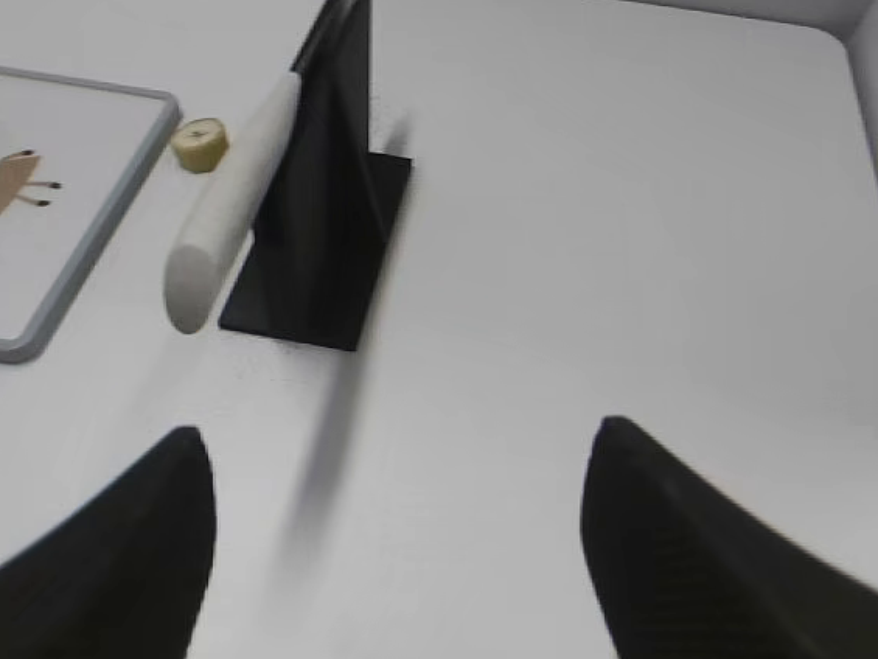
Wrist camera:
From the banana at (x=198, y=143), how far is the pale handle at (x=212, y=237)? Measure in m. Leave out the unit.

0.243

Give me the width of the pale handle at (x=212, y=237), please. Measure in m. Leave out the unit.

0.020

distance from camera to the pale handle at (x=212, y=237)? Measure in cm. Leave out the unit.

26.5

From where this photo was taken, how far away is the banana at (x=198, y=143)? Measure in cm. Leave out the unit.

48.3

